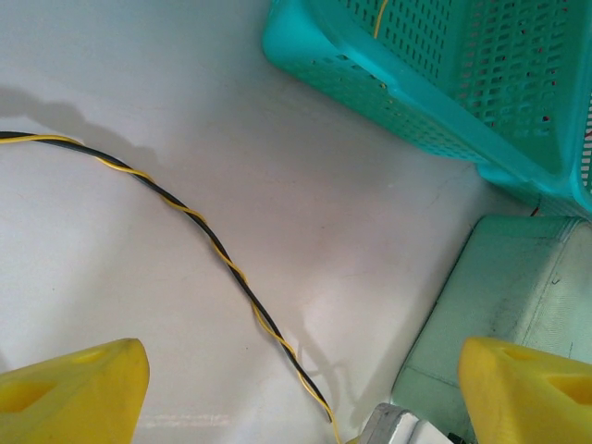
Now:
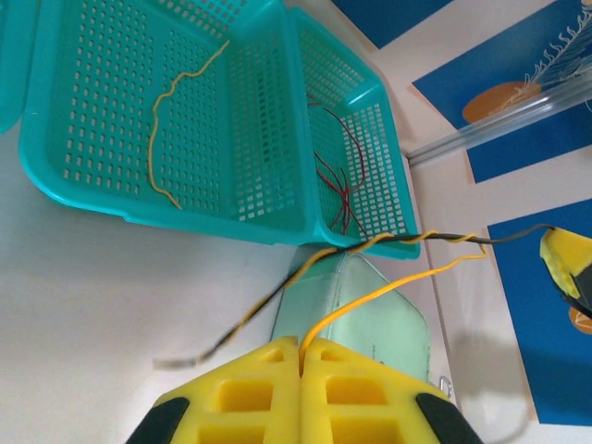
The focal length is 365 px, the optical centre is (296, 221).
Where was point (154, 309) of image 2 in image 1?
[340, 221]
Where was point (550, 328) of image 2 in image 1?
out of view
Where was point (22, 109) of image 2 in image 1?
out of view
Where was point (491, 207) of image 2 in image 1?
out of view
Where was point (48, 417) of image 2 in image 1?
[225, 308]
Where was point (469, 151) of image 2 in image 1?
out of view
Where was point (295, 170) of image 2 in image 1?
[564, 88]
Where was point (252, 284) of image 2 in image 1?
[439, 223]
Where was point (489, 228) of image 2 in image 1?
out of view
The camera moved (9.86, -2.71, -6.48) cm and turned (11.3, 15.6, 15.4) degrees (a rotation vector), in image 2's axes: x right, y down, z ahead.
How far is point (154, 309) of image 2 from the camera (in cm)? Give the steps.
In image 1: (340, 221)
Lens distortion: small
With the camera's turn undone = (340, 221) rotated by (-11.3, -15.6, -15.4) degrees = (249, 295)
Shift in x = 249 - 154 = 95 px
Pixels from centre = 249 - 296 = -47 px
Depth = (focal length * move right - pixels from centre * move ahead) / shift = (365 * 9.86 - (-47) * (-6.48)) / 95 = (3598.9 - 304.56) / 95 = 3294.34 / 95 = 34.7 cm
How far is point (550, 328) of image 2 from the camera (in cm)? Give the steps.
In image 1: out of view, so can't triangulate
Depth by eye: about 73.3 cm
